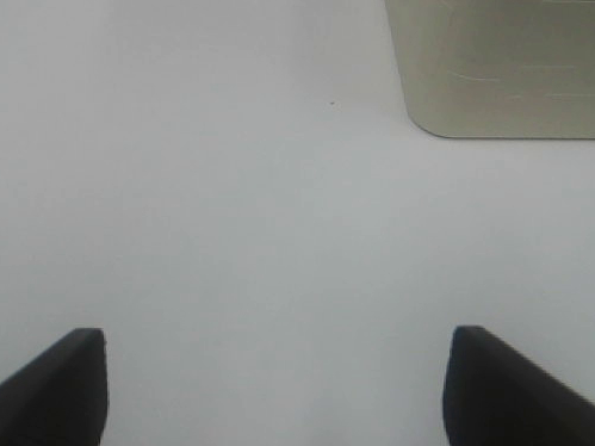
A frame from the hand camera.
[request] How big is the gap between the gripper tips and the box @ x=520, y=39? Reply in plain English.
[reply] The box @ x=520, y=39 sits 300 mm from the gripper's fingertips.
